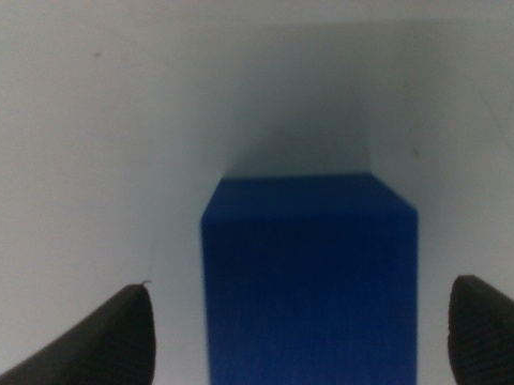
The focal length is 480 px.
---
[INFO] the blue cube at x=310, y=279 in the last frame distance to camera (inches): 4.5
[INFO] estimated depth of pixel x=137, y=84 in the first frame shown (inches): 6.1
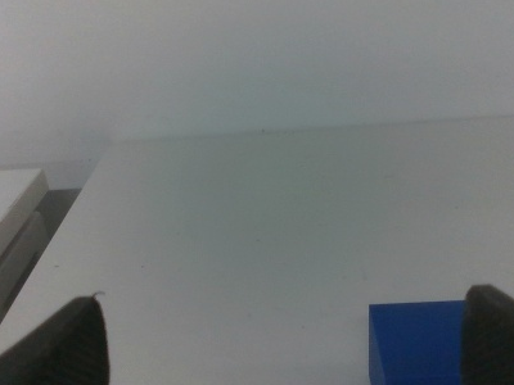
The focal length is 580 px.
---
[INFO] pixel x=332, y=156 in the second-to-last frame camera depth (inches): 6.2
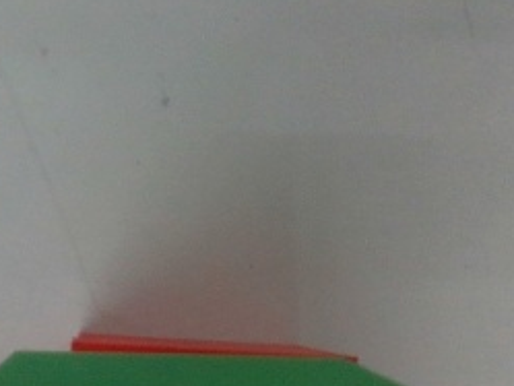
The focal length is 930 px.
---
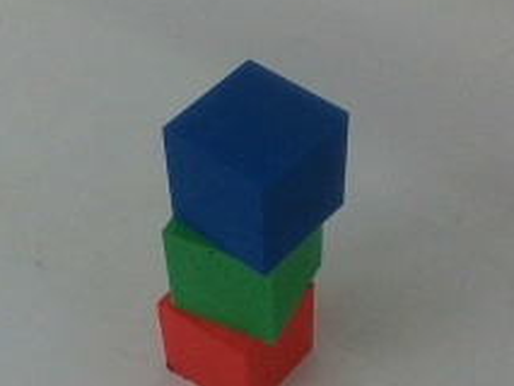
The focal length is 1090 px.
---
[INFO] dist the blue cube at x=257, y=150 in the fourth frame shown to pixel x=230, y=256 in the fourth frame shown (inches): 2.0
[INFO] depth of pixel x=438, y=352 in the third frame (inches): 8.6
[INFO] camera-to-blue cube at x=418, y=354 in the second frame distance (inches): 10.8
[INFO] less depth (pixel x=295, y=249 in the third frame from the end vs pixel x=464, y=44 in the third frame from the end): pixel x=295, y=249 in the third frame from the end
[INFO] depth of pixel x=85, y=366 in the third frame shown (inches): 7.0
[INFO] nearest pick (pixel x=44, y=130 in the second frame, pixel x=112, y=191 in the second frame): pixel x=112, y=191 in the second frame
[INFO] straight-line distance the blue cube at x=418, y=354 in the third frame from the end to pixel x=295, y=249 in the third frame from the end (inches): 6.9
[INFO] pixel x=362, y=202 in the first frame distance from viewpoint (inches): 4.9
